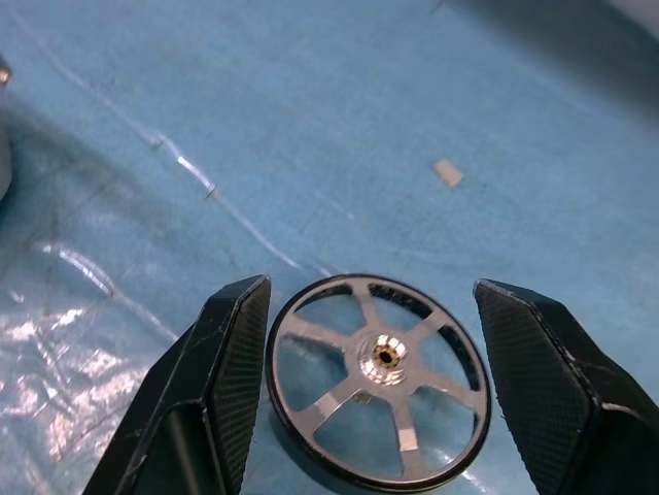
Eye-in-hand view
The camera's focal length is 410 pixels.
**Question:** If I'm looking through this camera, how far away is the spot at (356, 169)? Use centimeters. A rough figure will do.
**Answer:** 20 centimetres

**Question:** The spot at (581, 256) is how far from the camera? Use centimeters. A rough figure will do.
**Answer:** 21 centimetres

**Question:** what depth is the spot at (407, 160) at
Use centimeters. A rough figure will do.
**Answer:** 21 centimetres

